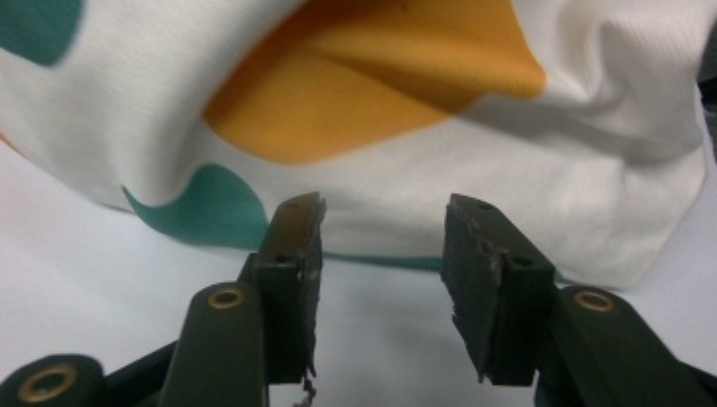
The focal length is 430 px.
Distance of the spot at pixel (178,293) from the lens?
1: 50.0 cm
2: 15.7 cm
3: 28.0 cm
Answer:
2
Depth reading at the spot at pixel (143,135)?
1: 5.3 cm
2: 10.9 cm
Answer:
2
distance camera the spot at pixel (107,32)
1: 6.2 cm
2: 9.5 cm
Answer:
2
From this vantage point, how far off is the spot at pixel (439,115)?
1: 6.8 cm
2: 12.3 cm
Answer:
2
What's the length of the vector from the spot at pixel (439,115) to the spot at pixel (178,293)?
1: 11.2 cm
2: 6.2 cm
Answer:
1
